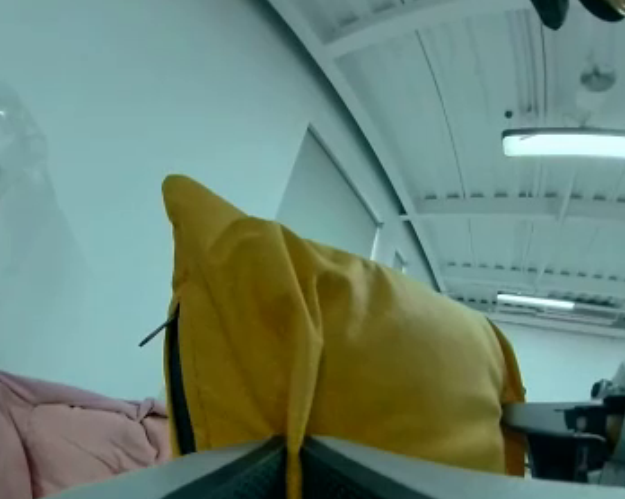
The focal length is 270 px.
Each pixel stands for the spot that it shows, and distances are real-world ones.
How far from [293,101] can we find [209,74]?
0.601 metres

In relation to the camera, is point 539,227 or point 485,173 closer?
point 485,173

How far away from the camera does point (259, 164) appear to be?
4.557ft

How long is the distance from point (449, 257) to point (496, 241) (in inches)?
33.63

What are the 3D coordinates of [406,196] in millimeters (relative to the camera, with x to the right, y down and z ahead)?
(937, -544, 2699)

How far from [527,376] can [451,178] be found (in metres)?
3.815

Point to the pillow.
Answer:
(336, 343)

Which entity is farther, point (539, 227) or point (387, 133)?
point (539, 227)

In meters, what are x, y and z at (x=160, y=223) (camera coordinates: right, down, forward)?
(-0.575, -0.116, 0.960)

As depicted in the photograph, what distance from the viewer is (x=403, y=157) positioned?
2.497 metres

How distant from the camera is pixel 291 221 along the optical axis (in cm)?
180.0

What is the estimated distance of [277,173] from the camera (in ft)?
4.911

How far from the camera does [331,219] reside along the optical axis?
2219mm

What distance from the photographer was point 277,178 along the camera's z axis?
149.5cm

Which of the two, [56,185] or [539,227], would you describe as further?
[539,227]

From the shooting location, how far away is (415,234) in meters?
3.504

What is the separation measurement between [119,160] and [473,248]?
3952 millimetres

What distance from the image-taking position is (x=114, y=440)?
0.862 feet
